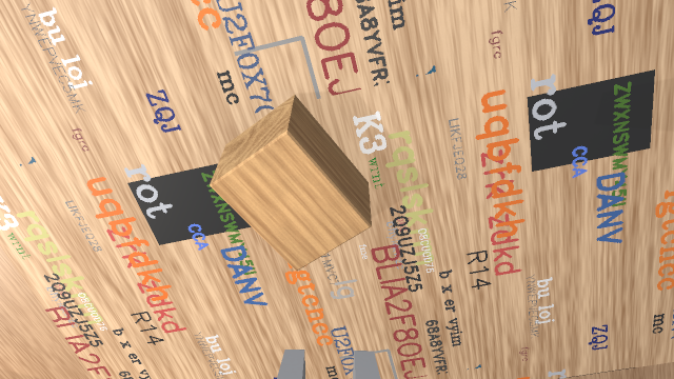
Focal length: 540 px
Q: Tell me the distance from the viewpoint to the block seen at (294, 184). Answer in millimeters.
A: Its depth is about 252 mm.
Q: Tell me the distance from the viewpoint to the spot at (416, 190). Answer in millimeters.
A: Its depth is about 305 mm.
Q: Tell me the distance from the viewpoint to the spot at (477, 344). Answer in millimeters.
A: Its depth is about 369 mm.
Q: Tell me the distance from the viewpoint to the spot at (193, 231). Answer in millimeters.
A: Its depth is about 321 mm.
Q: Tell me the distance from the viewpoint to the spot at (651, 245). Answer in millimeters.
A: Its depth is about 324 mm.
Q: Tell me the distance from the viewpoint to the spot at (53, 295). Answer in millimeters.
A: Its depth is about 349 mm.
